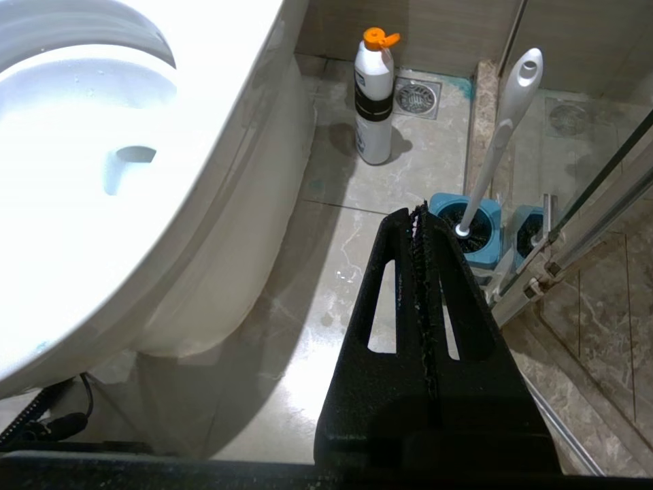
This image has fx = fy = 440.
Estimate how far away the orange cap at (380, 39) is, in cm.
67.2
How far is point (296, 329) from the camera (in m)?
0.730
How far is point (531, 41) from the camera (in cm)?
80.5
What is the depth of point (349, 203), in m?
0.825
